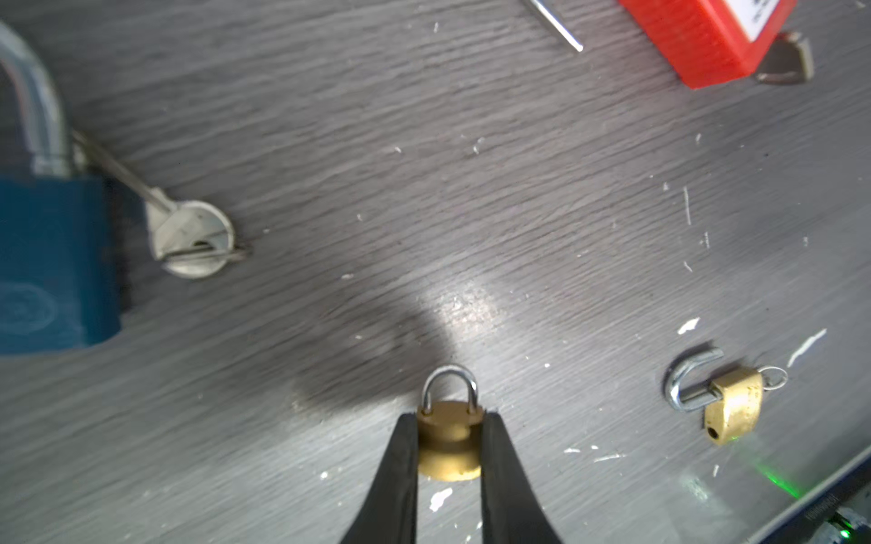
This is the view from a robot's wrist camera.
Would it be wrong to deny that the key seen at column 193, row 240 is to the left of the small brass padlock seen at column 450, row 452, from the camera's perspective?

yes

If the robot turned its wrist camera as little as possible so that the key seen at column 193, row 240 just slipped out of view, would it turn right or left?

right

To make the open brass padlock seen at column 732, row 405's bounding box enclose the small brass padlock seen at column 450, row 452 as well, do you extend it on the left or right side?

left

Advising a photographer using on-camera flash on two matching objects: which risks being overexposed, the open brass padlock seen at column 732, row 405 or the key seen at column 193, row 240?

the key

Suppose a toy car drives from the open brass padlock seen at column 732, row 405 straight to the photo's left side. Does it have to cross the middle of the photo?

yes

